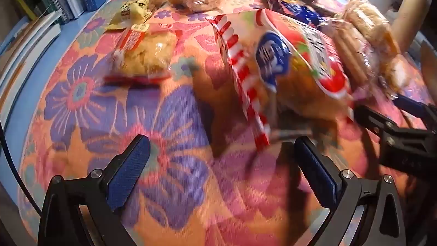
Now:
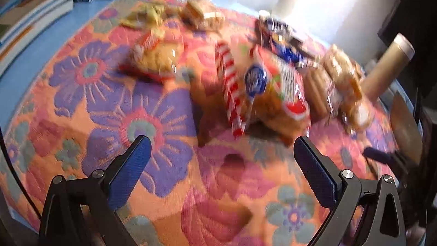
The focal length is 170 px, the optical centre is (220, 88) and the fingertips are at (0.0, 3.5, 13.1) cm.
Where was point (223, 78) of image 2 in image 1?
[229, 62]
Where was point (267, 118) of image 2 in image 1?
[299, 104]
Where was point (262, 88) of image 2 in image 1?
[285, 65]
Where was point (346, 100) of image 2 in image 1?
[381, 60]
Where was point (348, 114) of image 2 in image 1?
[385, 75]
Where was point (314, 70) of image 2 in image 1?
[342, 28]
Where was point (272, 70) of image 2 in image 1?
[293, 37]
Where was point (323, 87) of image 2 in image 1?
[356, 47]
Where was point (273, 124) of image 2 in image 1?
[309, 111]
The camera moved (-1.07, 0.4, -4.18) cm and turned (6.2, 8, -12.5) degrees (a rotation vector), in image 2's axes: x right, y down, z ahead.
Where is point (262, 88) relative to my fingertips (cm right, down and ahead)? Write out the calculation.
In image 1: (285, 65)
Lens distortion: small
With the camera's turn undone = (285, 65) rotated by (-6.2, -8, 12.5) degrees = (260, 95)
Disparity in y = 95 - 88 = 7 px, too small to triangulate
Depth ≈ 12.4 cm
Right of the camera = (x - centre x) · depth / focal length = (262 - 220) · 12.4 / 170 = 3.1 cm
Down from the camera = (y - centre y) · depth / focal length = (88 - 88) · 12.4 / 170 = 0.0 cm
From the fingertips = (right, down, depth) - fingertips = (3.1, 0.0, 12.4) - (0.0, 3.5, 13.1) = (3.1, -3.5, -0.7) cm
Between the fingers? no
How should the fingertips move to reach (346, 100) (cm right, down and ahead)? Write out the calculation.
In image 1: (381, 60)
Lens distortion: too large to triangulate
Depth ≈ 19.7 cm
Right of the camera ≈ 18.4 cm
Down from the camera ≈ 1.8 cm
From the fingertips = (right, down, depth) - fingertips = (18.4, 1.8, 19.7) - (0.0, 3.5, 13.1) = (18.4, -1.7, 6.6) cm
Between the fingers? no
